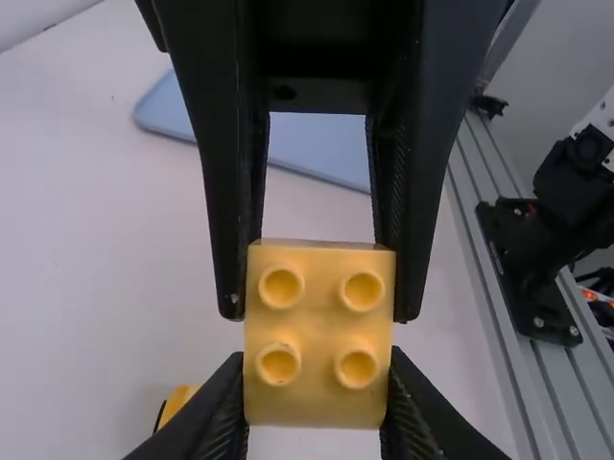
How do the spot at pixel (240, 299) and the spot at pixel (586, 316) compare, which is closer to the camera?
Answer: The spot at pixel (240, 299).
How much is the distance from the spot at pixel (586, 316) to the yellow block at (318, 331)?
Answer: 50.2 cm.
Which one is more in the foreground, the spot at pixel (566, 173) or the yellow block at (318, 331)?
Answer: The yellow block at (318, 331).
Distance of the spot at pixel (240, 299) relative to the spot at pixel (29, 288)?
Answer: 31.3 cm.
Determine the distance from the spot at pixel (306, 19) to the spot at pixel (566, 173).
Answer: 33.8 cm.
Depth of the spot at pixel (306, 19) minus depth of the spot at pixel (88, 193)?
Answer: -28.4 cm.
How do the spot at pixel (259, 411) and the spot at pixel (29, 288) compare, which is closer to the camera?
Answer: The spot at pixel (259, 411).
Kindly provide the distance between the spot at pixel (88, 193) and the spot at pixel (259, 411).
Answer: 38.7 cm.
